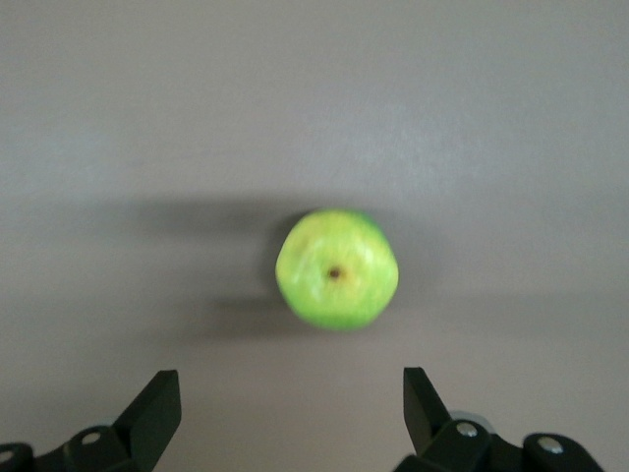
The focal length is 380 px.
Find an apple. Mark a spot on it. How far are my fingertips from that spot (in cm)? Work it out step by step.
Where the fingertips would meet: pixel (291, 376), depth ≈ 16.4 cm
Apple: pixel (337, 265), depth ≈ 23.4 cm
Forward = object depth − fingertip depth = 23.4 − 16.4 = 7.0 cm
Right of the fingertips ≈ 2.4 cm
Down from the fingertips ≈ -4.3 cm
Distance = √(forward² + right² + down²) = √(7.0² + 2.4² + (-4.3)²) = 8.6 cm
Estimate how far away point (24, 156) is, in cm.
28.6
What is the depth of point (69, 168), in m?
0.287
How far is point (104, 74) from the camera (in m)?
0.276
